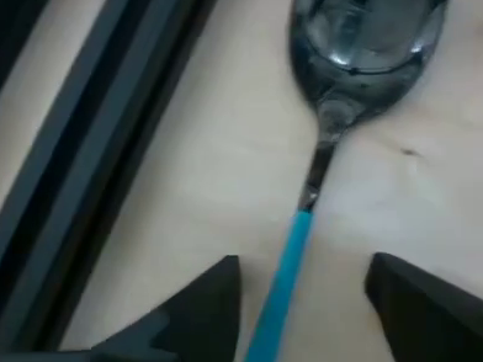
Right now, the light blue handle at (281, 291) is 14 mm from the gripper tips.
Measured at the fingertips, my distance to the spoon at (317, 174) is 28 mm.
